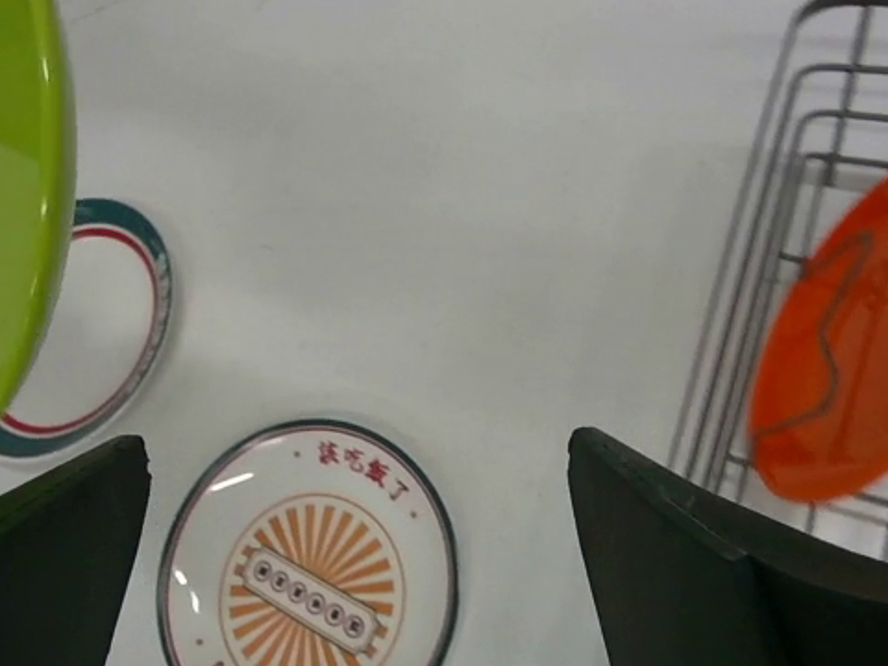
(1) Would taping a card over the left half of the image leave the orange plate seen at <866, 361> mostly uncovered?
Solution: yes
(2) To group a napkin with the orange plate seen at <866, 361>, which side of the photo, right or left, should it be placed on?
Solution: right
